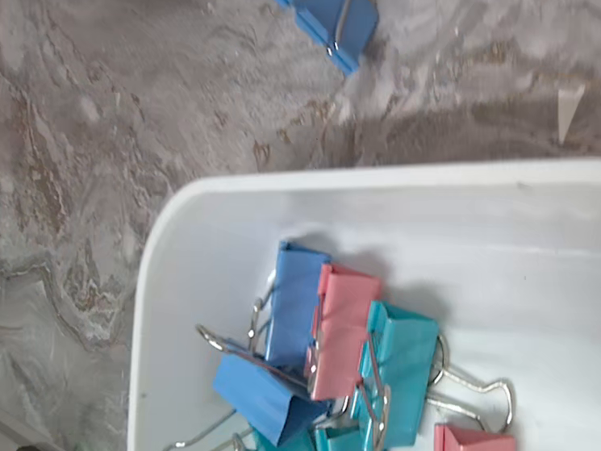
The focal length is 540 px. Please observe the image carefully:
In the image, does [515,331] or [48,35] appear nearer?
[515,331]

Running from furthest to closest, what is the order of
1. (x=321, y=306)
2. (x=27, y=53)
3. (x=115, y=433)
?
(x=27, y=53)
(x=115, y=433)
(x=321, y=306)

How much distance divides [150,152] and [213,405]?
0.617 ft

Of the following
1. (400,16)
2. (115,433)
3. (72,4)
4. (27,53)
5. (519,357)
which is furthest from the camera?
(27,53)

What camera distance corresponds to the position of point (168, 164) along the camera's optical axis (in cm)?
38.3

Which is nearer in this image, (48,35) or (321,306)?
(321,306)

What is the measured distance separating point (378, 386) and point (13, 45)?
0.513 m

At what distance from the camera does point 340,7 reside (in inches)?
9.81

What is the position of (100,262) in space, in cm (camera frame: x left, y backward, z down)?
(13.8, -43.8, 2.8)

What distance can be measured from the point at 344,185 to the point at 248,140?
0.517ft

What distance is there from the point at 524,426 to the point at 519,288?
0.162 feet

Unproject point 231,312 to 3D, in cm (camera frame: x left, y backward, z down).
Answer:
(3.1, -27.1, 4.0)

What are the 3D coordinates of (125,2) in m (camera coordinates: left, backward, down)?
(0.115, -0.441, -0.144)

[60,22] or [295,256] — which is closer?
[295,256]

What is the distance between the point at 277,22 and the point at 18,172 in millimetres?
334

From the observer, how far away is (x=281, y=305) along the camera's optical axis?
0.827 feet

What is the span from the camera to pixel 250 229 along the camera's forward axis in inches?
10.30

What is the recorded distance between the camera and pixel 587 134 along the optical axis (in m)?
0.183

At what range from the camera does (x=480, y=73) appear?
0.722 feet

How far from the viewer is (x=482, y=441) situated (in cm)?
18.2

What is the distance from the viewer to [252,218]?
254 mm

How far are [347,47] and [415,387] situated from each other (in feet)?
0.462

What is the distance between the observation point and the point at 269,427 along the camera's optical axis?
0.239m
